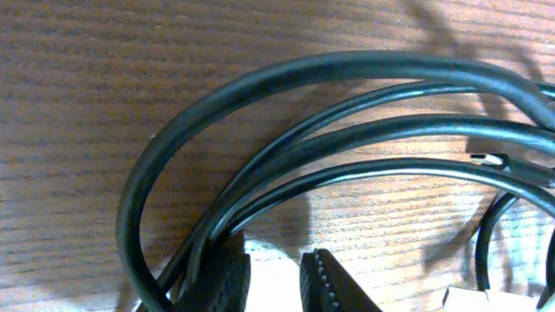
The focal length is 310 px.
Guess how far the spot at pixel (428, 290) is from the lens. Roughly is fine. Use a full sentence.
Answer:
From the lens, the spot at pixel (428, 290) is about 134 mm away.
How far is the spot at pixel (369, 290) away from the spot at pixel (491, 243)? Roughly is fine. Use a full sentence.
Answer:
Measured point to point, the spot at pixel (369, 290) and the spot at pixel (491, 243) are 65 mm apart.
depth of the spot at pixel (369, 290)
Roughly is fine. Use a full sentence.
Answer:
The z-distance from the camera to the spot at pixel (369, 290) is 121 mm.
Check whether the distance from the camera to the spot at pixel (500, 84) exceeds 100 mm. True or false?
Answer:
false
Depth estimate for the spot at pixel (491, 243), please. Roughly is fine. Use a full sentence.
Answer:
Judging by eye, the spot at pixel (491, 243) is 140 mm from the camera.
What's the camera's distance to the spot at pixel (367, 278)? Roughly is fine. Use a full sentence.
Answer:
The spot at pixel (367, 278) sits 119 mm from the camera.
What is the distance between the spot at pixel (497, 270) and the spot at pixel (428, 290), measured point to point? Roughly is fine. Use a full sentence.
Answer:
The distance separating the spot at pixel (497, 270) and the spot at pixel (428, 290) is roughly 42 mm.
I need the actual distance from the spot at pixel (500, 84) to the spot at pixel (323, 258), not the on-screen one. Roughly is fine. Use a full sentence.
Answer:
Going straight from the spot at pixel (500, 84) to the spot at pixel (323, 258) covers 63 mm.
